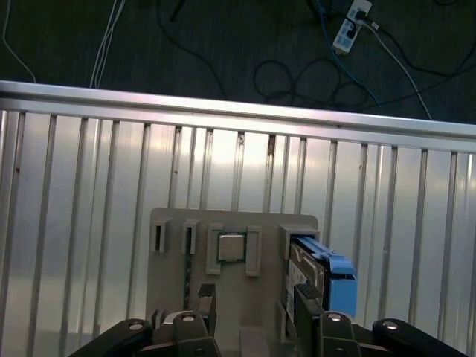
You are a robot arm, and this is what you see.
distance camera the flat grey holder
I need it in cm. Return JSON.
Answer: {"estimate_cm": 36.0}
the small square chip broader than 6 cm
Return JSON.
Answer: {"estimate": false}
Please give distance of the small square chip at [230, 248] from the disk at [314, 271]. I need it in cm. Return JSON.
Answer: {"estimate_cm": 13.3}
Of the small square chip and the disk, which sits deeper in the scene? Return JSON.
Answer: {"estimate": "small square chip"}
